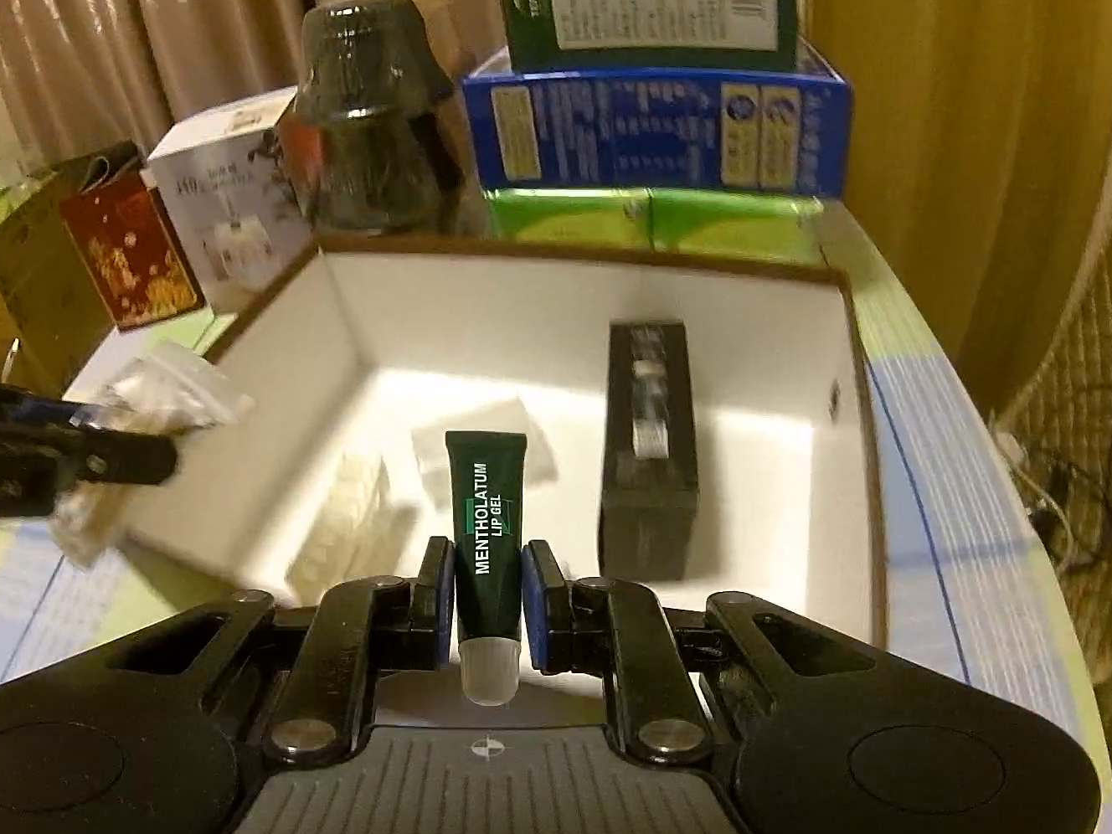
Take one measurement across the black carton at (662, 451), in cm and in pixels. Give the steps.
Physical size ≈ 4.3 cm
Edge pixels: (605, 448), (697, 453)
Size in pixels = sqrt((697 - 605)^2 + (453 - 448)^2) = 92 px
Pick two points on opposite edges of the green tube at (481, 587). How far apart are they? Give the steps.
Physical size ≈ 6.1 cm
Edge pixels: (478, 703), (486, 431)
Size in pixels = sqrt((486 - 478)^2 + (703 - 431)^2) = 272 px
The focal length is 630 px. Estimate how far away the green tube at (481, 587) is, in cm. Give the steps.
Distance from the camera = focal length * physical size / size in pixels = 630 * 6.1 / 272 = 14.1 cm
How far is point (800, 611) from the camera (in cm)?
28.3
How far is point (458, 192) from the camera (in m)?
0.49
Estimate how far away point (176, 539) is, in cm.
31.2
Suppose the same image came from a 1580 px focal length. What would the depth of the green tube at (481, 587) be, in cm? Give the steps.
Distance from the camera = focal length * physical size / size in pixels = 1580 * 6.1 / 272 = 35.4 cm
